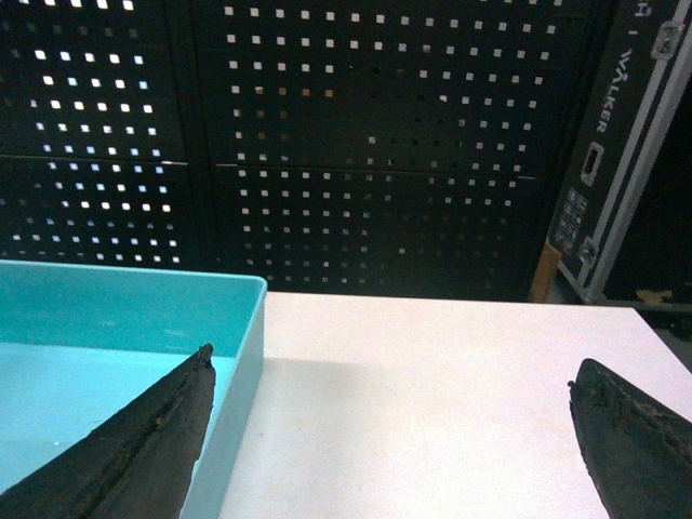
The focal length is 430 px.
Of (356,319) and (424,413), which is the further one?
(356,319)

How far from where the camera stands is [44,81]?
0.67 metres

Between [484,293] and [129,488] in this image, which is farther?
[484,293]

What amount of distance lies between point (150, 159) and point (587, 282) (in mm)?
1489

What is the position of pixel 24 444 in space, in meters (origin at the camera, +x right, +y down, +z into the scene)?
(-0.277, 0.148, 0.362)

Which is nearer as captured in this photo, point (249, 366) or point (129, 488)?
point (129, 488)

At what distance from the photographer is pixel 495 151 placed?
2.432 ft

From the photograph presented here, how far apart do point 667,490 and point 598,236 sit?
65.37 inches

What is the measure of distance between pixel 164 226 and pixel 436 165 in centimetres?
50.7

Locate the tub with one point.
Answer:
[109,314]

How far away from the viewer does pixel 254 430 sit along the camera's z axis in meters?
0.38

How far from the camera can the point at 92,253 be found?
32.78 inches

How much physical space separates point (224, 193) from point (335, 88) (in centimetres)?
26.8

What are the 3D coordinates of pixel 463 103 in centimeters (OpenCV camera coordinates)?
(17.7, -26.7, 69.6)

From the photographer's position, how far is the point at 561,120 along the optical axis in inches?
28.10

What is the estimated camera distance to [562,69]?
0.67 meters

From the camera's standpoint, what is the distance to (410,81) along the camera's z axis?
675 millimetres

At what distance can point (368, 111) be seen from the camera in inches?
27.55
